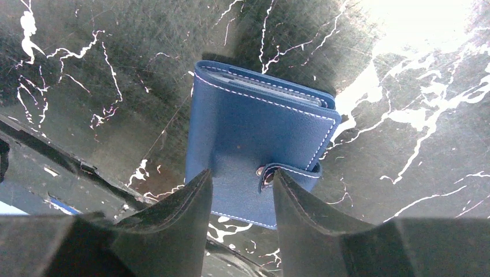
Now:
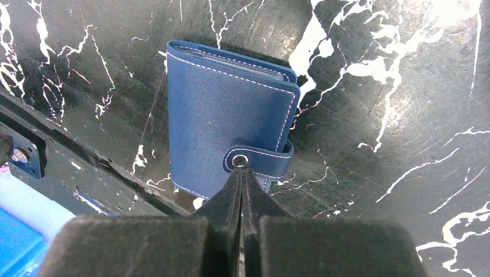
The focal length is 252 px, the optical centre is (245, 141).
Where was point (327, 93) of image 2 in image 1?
[365, 133]
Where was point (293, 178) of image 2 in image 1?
hidden
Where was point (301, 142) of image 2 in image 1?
[327, 171]
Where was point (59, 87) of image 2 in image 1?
[43, 91]
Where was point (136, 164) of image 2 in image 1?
[134, 176]
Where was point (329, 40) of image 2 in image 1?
[380, 87]
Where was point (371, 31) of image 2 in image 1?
[422, 86]
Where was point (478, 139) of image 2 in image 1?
[483, 180]
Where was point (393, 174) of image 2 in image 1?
[404, 202]
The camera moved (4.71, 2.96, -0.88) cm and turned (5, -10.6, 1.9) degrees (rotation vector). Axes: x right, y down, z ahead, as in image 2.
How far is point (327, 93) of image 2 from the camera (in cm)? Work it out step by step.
In image 1: (365, 133)
Lens distortion: small
With the camera's turn undone = (365, 133) rotated by (-5, 10.6, -1.9) degrees = (429, 150)
Disparity in x = 429 - 327 = 102 px
Pixels from centre = 429 - 245 = 184 px
Depth = (focal length * move right - pixels from centre * move ahead) / disparity = (252 * 4.71 - 184 * (-0.88)) / 102 = (1186.92 - (-161.92)) / 102 = 1348.84 / 102 = 13.2 cm
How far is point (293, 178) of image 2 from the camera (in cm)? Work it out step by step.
In image 1: hidden, so can't triangulate
Estimated depth ~ 17.2 cm
